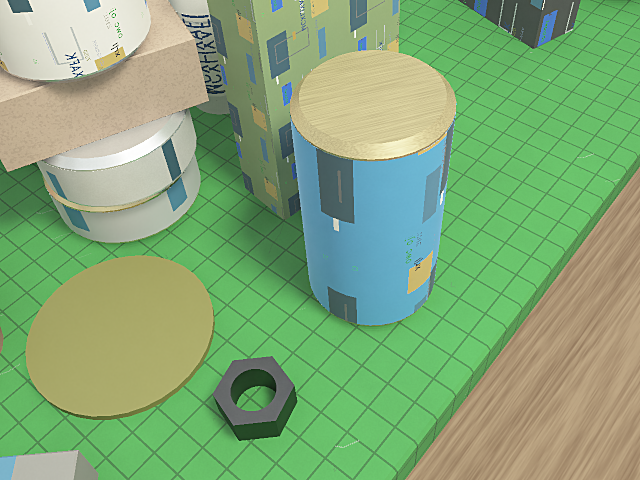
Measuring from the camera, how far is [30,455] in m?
0.28

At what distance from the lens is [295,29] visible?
1.003 ft

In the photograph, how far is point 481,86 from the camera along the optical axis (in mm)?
454

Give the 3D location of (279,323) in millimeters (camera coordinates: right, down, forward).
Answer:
(-21, 43, 343)

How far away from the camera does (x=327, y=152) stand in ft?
0.82

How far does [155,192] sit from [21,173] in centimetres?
12.8

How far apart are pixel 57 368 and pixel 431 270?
18.9 centimetres

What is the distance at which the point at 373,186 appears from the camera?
257 millimetres

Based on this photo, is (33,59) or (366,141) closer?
(366,141)

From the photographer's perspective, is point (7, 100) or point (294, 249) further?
point (294, 249)

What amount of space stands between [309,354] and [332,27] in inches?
6.26

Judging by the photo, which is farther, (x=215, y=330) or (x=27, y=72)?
(x=215, y=330)

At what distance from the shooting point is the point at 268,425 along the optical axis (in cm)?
29.4

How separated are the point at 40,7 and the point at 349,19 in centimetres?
14.0

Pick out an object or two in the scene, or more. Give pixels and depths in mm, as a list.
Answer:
- coaster (120, 337): 338 mm

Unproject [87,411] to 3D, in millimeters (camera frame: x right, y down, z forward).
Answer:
(-108, 80, 313)

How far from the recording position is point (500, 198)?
1.274ft

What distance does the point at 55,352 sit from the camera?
13.17 inches
